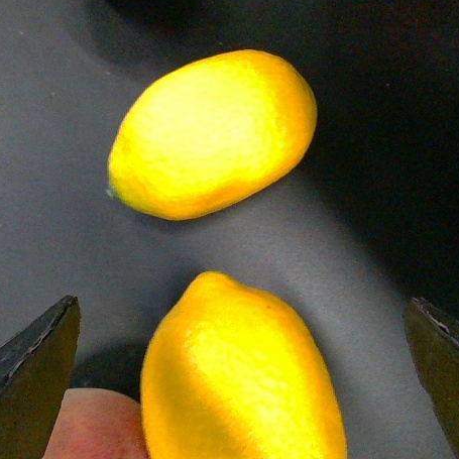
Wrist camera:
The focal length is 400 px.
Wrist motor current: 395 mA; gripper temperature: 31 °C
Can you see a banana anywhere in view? No, there is no banana in view.
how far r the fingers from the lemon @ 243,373 2.6 centimetres
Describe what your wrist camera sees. Two yellow lemons rest on a dark grey surface, one near the top and one at the bottom. Part of a round, pinkish-red fruit shows in the lower left. Gripper fingers are visible at the left and right edges.
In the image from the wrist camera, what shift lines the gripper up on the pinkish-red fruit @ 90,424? Left: 4.4 centimetres, then down: 4.5 centimetres
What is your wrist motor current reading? 395 mA
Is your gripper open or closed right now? It is open.
